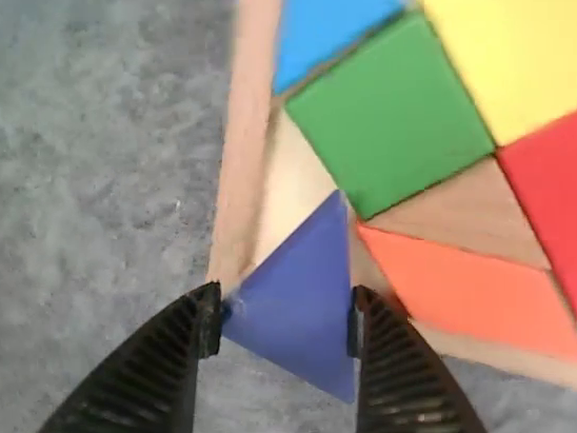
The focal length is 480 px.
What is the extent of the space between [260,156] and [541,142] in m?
0.066

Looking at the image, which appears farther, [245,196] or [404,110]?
[245,196]

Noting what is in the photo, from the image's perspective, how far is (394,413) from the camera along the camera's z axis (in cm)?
8.6

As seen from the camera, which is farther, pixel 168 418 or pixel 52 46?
pixel 52 46

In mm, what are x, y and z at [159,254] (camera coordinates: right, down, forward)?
(-40, 12, 147)

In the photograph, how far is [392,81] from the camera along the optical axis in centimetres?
10.7

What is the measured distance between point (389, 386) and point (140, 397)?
4.6 centimetres

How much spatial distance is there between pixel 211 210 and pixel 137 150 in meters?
0.026

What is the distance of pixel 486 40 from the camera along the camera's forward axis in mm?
104

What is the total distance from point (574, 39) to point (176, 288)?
0.407ft

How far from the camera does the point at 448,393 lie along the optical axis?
9.0 cm

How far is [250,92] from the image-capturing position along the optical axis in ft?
0.380

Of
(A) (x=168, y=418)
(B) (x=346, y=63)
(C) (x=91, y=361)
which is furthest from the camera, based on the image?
(C) (x=91, y=361)

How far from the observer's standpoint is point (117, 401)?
8.4 centimetres

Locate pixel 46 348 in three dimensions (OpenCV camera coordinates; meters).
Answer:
(-0.087, 0.047, 0.168)

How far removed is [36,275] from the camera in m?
0.153

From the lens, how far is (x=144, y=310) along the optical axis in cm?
15.9

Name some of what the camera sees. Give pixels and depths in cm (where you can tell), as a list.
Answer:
- green square [388,118]: 11.2 cm
- dark blue triangle [299,297]
